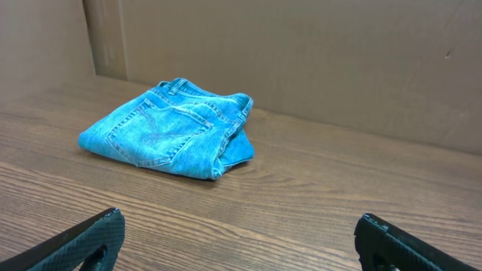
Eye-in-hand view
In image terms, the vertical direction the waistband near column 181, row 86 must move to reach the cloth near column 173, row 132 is down.
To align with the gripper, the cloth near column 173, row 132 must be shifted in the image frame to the right.
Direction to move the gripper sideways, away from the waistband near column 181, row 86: right.
